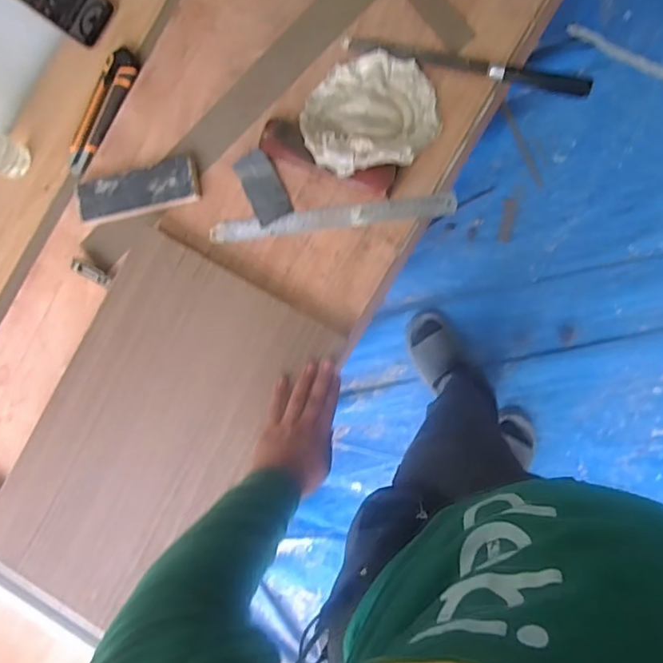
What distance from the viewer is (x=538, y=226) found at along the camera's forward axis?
1234 millimetres

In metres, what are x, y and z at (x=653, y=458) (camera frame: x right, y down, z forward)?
(0.750, 0.292, 1.196)

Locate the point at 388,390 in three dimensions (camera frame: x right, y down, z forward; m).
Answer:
(0.146, 0.141, 1.312)

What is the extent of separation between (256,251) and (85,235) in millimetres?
257

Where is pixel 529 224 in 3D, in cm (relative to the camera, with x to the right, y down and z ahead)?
(48.6, -26.6, 123.5)

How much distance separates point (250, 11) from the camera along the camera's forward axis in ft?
2.361

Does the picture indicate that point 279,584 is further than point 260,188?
Yes

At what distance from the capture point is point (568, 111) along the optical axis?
1.195 m

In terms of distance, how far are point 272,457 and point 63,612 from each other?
15.96 inches

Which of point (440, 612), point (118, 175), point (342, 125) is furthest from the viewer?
point (118, 175)

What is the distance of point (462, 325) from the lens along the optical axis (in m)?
1.237

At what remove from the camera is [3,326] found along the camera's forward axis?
0.809 m

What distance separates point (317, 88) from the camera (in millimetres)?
692

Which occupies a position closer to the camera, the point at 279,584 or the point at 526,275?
the point at 526,275

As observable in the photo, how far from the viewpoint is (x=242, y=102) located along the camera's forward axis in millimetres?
716

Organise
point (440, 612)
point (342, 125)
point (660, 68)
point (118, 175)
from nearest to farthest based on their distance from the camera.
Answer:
point (440, 612) < point (342, 125) < point (118, 175) < point (660, 68)

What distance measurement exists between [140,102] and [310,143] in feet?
0.926

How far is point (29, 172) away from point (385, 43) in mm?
550

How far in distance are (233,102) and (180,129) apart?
0.287ft

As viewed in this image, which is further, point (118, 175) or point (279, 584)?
point (279, 584)

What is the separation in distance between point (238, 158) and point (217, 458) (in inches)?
16.13

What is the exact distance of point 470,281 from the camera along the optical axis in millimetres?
1239

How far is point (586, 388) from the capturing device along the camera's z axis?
122.3 centimetres
